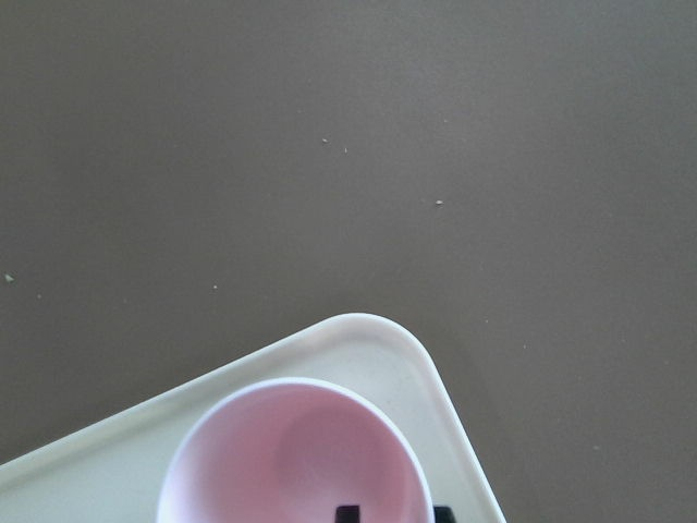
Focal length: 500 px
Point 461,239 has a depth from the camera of 22.7 cm.
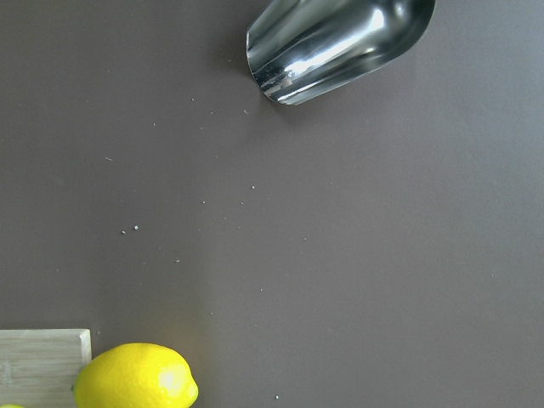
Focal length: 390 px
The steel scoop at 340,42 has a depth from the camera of 30.1 cm.
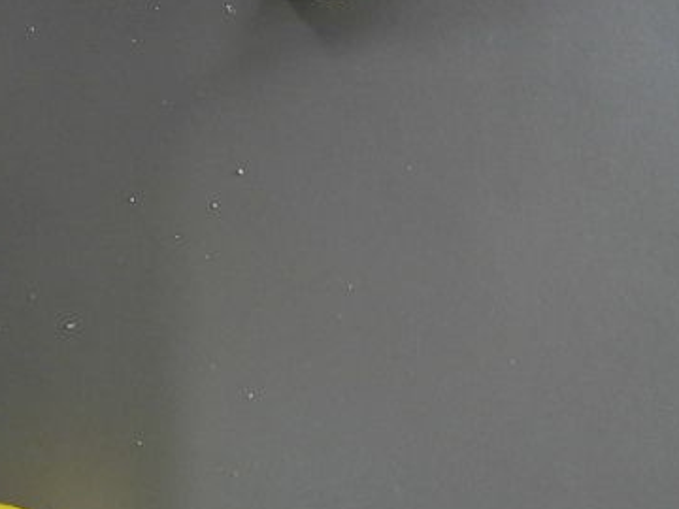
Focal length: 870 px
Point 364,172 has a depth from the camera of 34.1 cm.
